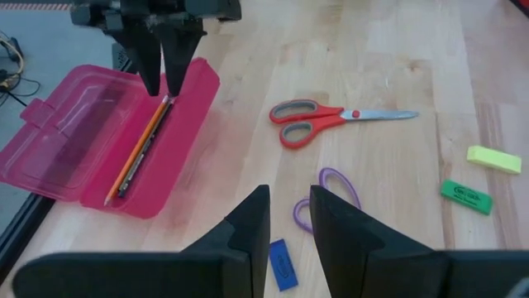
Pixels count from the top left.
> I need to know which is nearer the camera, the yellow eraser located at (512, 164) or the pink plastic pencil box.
the yellow eraser
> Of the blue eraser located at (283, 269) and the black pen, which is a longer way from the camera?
the black pen
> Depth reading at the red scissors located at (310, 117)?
about 36.4 centimeters
